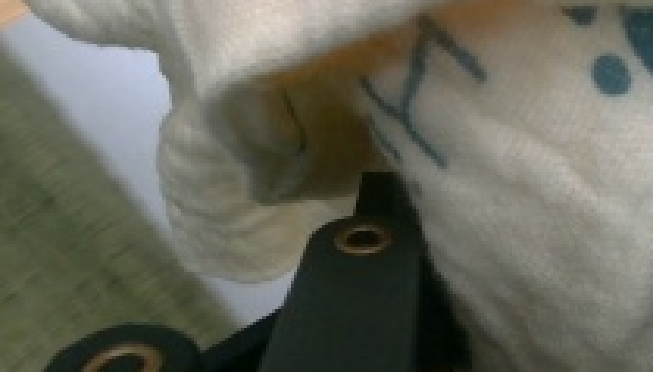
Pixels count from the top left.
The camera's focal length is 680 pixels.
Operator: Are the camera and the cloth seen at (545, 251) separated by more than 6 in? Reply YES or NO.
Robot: NO
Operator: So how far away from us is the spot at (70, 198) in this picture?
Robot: about 8.7 in
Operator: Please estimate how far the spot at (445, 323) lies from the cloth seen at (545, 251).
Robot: about 0.7 in
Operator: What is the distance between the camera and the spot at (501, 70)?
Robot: about 2.6 in
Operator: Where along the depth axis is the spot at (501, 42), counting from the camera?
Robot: about 2.6 in
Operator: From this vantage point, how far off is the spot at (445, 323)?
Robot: about 3.3 in
